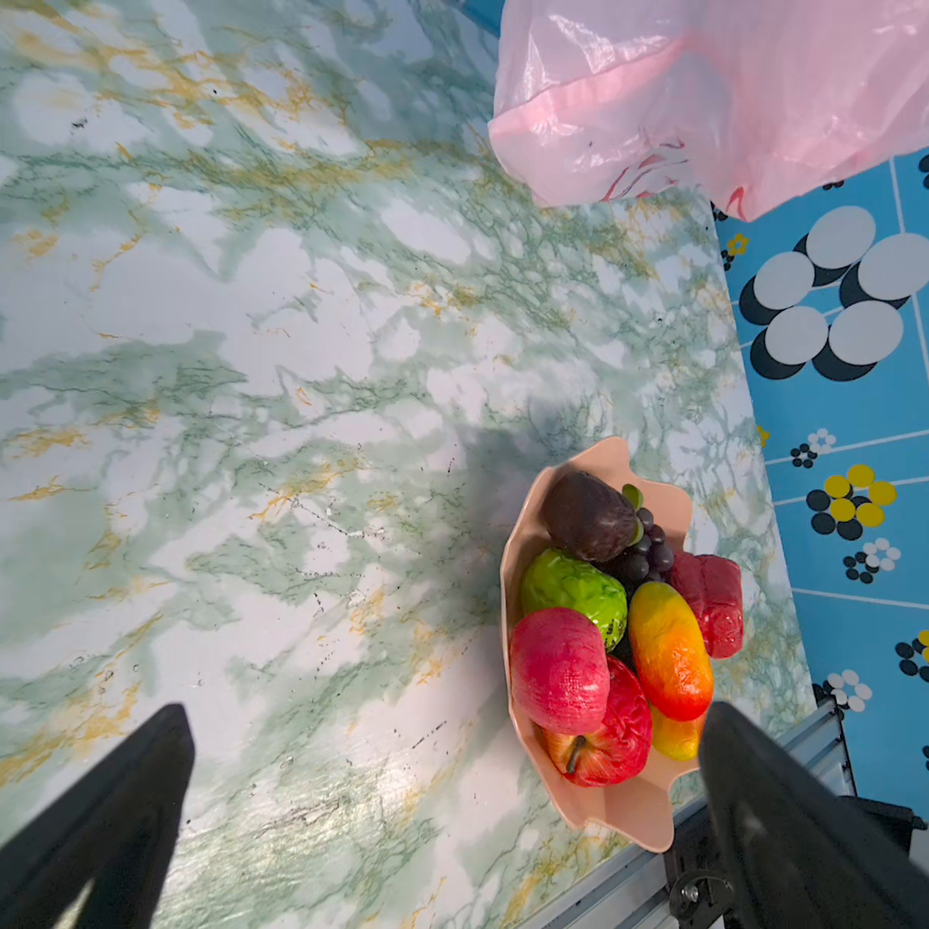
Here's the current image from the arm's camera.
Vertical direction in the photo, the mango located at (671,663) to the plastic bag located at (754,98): up.
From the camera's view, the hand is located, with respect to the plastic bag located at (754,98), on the left.
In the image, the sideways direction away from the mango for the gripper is left.
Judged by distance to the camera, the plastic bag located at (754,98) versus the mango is closer.
